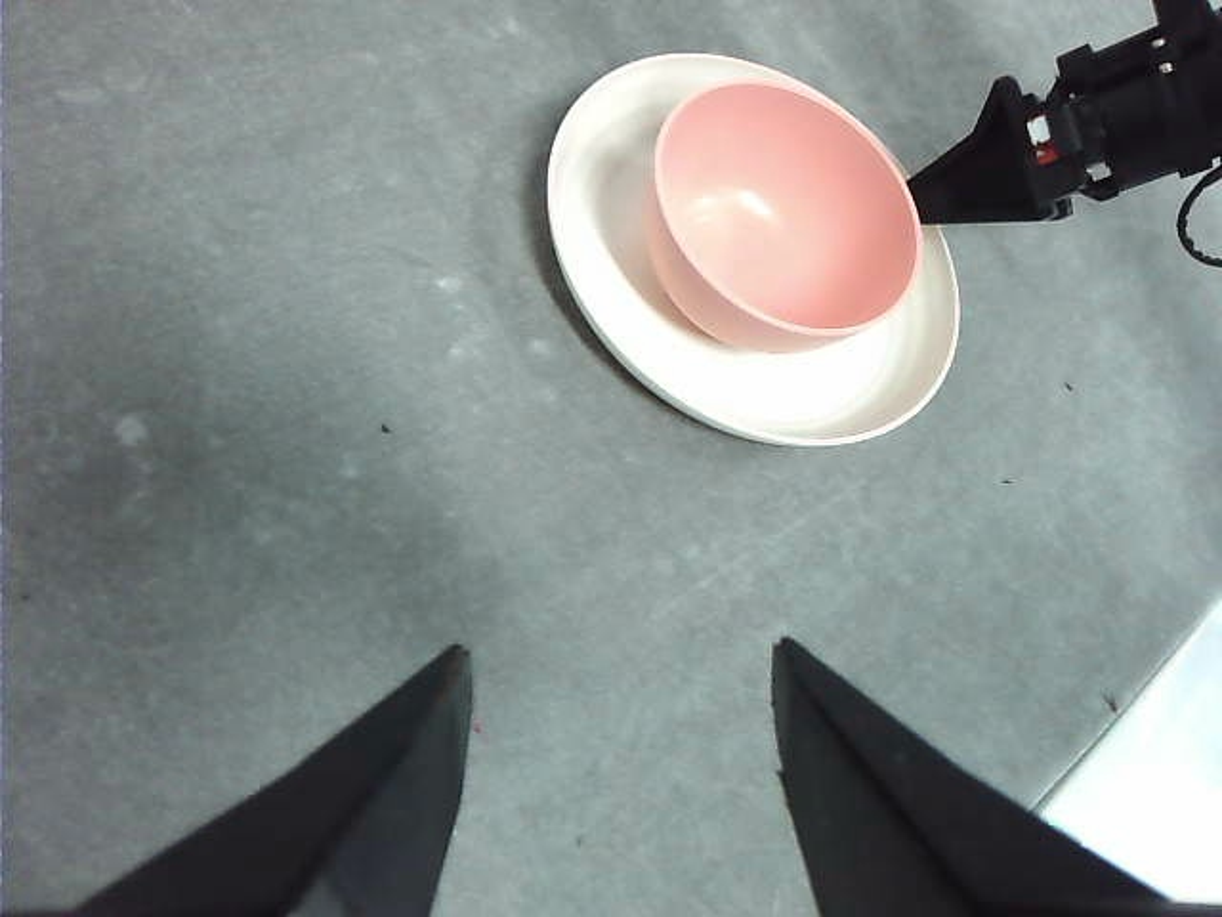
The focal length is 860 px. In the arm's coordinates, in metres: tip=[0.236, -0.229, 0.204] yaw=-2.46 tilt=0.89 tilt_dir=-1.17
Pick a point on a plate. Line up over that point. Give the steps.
Plate: at (850, 390)
Going straight down, the gripper lands at: (448, 812)
Offset right in the picture ≈ 0.164 m
Offset up in the picture ≈ 0.181 m
Picture right, in the arm's axes = (cos(yaw), sin(yaw)) = (cos(-2.46), sin(-2.46)) = (-0.777, -0.630)
Picture up, in the arm's axes = (-sin(yaw), cos(yaw)) = (0.630, -0.777)
Move = offset right * picture right + offset up * picture up = 0.164 * (-0.777, -0.630) + 0.181 * (0.630, -0.777) = (-0.013, -0.244) m
New position = tip + move = (0.236, -0.229) + (-0.013, -0.244) = (0.223, -0.473) m
Distance to move = sqrt((-0.013)^2 + (-0.244)^2) = 0.244 m
Lined up before moving (within 0.02 m)? 0.244 >= 0.02, so no
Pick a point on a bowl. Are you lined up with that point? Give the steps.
Bowl: at (783, 218)
Going straight down, the gripper lands at: (448, 812)
Offset right in the picture ≈ 0.133 m
Offset up in the picture ≈ 0.268 m
Picture right, in the arm's axes = (cos(yaw), sin(yaw)) = (cos(-2.46), sin(-2.46)) = (-0.777, -0.630)
Picture up, in the arm's axes = (-sin(yaw), cos(yaw)) = (0.630, -0.777)
Move = offset right * picture right + offset up * picture up = 0.133 * (-0.777, -0.630) + 0.268 * (0.630, -0.777) = (0.065, -0.292) m
New position = tip + move = (0.236, -0.229) + (0.065, -0.292) = (0.301, -0.521) m
Distance to move = sqrt(0.065^2 + (-0.292)^2) = 0.299 m
Lined up (within 0.02 m)? 0.299 >= 0.02, so no
